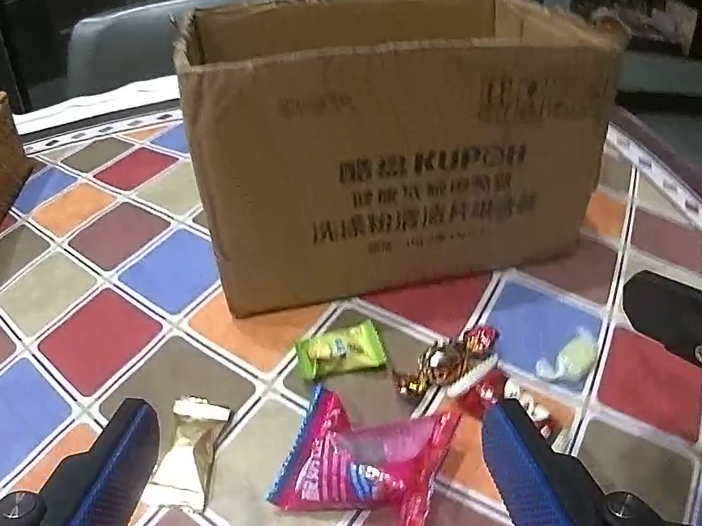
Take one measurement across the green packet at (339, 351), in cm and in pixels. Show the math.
Physical size: about 4.6 cm
Opposite edges: (296, 359), (384, 343)
Apparent size = sqrt((384 - 296)^2 + (359 - 343)^2) = 89 px
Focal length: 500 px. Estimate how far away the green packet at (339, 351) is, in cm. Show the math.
Distance = focal length * physical size / apparent size = 500 * 4.6 / 89 = 25.8 cm
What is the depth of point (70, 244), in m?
0.361
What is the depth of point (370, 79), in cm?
20.3
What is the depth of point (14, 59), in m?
1.320
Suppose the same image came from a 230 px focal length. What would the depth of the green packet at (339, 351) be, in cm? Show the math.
Distance = focal length * physical size / apparent size = 230 * 4.6 / 89 = 11.9 cm
